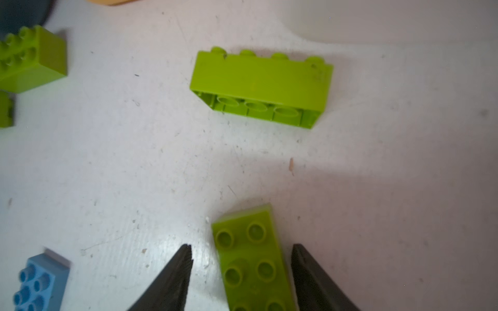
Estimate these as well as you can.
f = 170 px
### To close the gap between the green lego at (x=33, y=65) and the green brick at (x=275, y=89) by moving only the green brick at (x=275, y=89), which way should the arm slide it in the image, right or left?
Options: left | right
left

### Would tapping the green lego at (x=33, y=65) from the left move it closer to the middle of the image?
Options: yes | no
yes

### If the two objects were actually the same size, which would look bigger in the image, the green brick at (x=275, y=89) or the green lego at (x=33, y=65)?
Options: the green brick | the green lego
the green brick

### To get the green brick at (x=275, y=89) sharp after focusing on the green lego at (x=33, y=65), would the focus have to move farther out?
Options: yes | no
no

